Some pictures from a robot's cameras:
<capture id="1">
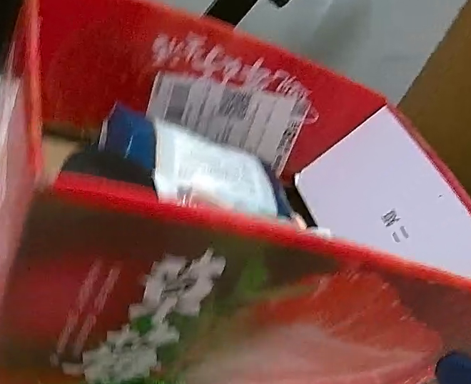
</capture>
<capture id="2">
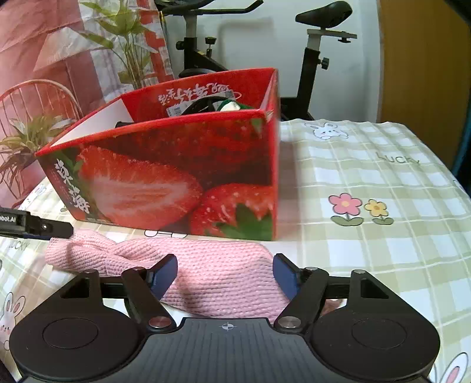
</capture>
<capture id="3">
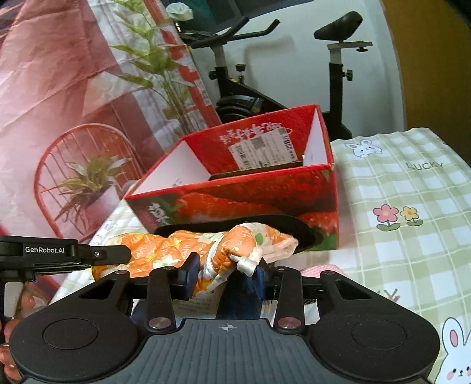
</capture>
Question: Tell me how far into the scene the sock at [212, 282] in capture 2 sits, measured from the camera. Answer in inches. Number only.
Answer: 6

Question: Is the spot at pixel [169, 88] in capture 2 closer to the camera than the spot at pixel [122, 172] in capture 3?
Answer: Yes

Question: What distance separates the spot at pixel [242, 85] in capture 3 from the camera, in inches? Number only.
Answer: 40

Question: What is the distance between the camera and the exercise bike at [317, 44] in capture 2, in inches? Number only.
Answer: 25

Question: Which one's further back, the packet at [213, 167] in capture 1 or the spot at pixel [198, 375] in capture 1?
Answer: packet at [213, 167] in capture 1

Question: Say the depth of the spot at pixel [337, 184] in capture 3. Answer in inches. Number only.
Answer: 14

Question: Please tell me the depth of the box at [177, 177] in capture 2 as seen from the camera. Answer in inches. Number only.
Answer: 7

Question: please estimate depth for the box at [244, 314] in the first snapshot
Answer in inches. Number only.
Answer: 8

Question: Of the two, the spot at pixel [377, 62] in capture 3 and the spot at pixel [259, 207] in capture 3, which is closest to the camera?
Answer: spot at pixel [259, 207] in capture 3

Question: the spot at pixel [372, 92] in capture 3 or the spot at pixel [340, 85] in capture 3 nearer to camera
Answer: spot at pixel [340, 85] in capture 3

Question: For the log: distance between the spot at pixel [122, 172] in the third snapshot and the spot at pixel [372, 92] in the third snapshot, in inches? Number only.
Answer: 51

